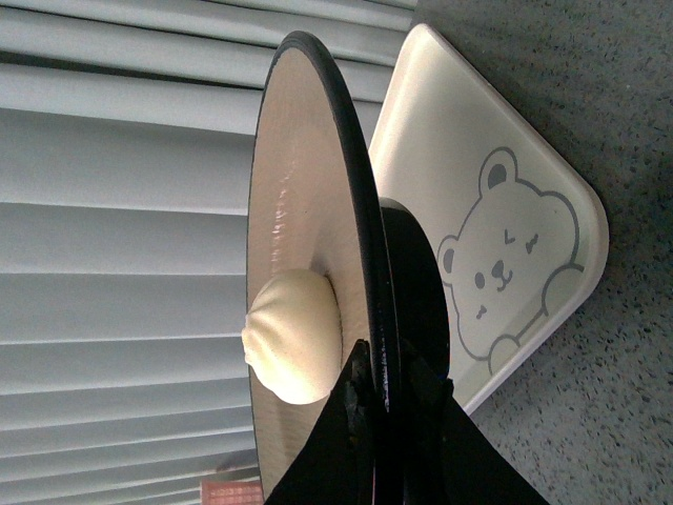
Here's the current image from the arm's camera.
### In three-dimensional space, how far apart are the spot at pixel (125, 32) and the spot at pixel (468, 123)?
27.6 centimeters.

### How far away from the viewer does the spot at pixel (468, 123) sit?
25.3 centimeters.

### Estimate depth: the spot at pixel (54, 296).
56.5 centimeters.

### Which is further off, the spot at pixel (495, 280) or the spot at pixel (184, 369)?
The spot at pixel (184, 369).

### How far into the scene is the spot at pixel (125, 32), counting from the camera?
32.8 centimeters.

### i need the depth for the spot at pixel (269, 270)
26.0 centimeters.

